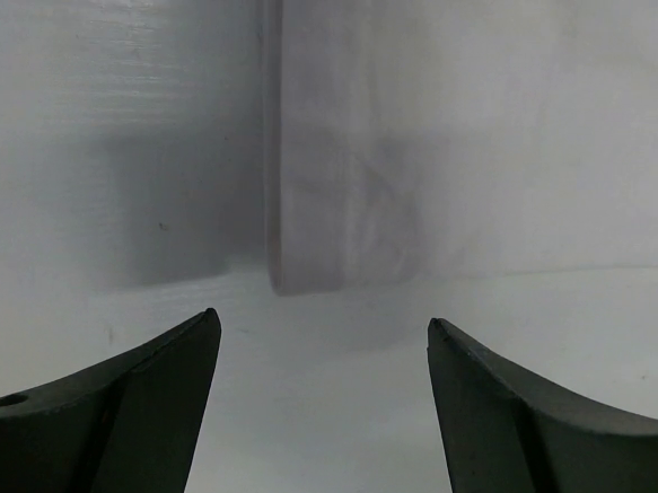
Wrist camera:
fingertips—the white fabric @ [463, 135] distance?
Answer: The white fabric is 8.5 centimeters away.
